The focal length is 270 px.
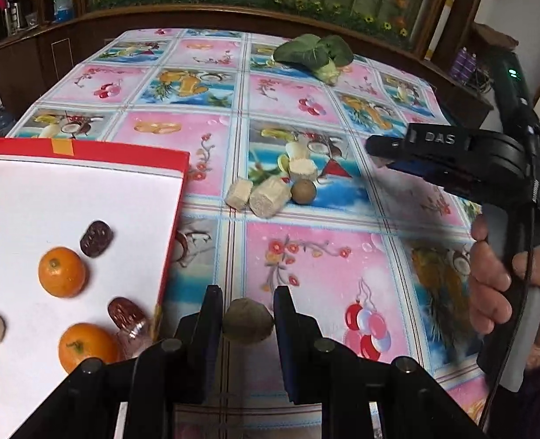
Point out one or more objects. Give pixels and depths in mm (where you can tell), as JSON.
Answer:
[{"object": "brown round fruit", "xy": [249, 325], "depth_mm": 114}, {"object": "red tray", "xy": [172, 207]}]

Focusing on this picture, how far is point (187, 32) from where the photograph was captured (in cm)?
46.8

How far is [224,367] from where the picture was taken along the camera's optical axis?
0.141m

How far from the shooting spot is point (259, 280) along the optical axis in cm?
18.3

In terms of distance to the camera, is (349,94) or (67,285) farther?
(349,94)

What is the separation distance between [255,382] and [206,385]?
0.288 ft

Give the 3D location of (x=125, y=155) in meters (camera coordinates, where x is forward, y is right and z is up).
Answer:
(0.200, -0.121, 0.054)

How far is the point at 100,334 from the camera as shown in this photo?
0.110 m

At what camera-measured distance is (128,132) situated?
0.253 meters

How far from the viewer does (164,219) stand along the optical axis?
0.191 meters

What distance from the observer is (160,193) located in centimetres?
20.4

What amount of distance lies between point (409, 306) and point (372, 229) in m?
0.078

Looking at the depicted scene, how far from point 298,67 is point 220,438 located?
0.544m

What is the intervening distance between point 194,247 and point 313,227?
0.320ft

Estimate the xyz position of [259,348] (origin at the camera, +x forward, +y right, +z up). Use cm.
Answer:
(15.3, -0.5, -7.9)

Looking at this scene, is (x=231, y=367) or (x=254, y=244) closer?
(x=231, y=367)

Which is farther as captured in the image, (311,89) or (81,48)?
(81,48)

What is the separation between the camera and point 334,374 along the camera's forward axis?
65mm
